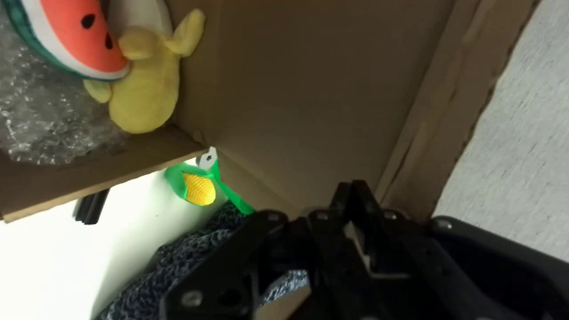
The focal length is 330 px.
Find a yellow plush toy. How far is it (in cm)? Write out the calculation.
Position in the image: (147, 95)
Opposite edges: (121, 37), (179, 85)
Size in the image = sqrt((179 - 121)^2 + (85 - 37)^2) = 75 px
Actual size: about 5.8 cm
Distance = focal length * actual size / size in the image = 330 * 5.8 / 75 = 25.5 cm
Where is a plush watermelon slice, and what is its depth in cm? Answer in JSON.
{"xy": [80, 39], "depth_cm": 20.0}
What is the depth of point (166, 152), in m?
0.287
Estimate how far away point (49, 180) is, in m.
0.221
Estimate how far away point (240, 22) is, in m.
0.229
